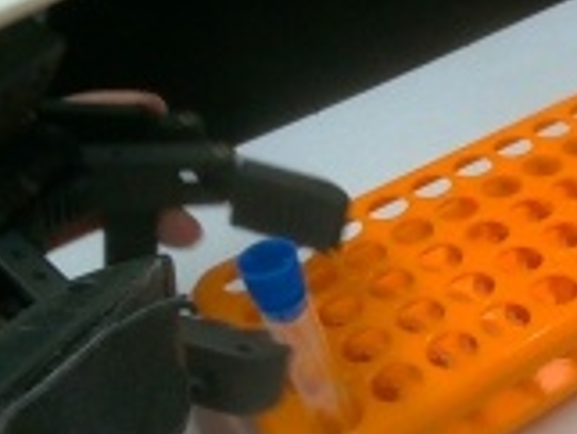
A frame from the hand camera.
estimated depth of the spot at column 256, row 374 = 20.3 centimetres
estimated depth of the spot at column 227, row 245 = 43.5 centimetres
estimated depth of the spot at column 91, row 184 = 26.5 centimetres
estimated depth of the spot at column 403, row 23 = 123.3 centimetres
